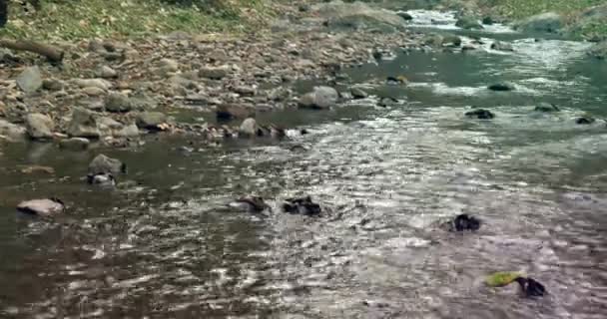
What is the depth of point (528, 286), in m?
9.609
